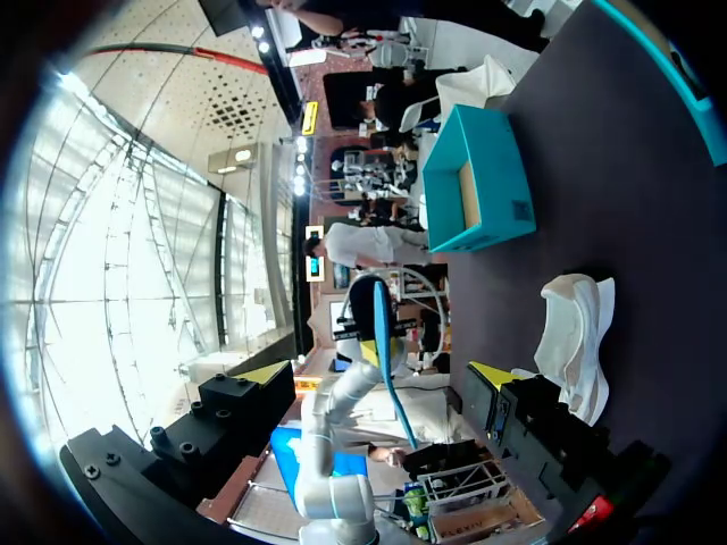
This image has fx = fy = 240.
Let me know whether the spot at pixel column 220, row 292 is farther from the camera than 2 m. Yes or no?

Yes

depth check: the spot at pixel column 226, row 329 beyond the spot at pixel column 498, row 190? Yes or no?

Yes

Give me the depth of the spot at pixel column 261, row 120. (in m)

Approximately 4.507 m

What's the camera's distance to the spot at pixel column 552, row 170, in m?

Approximately 0.328 m

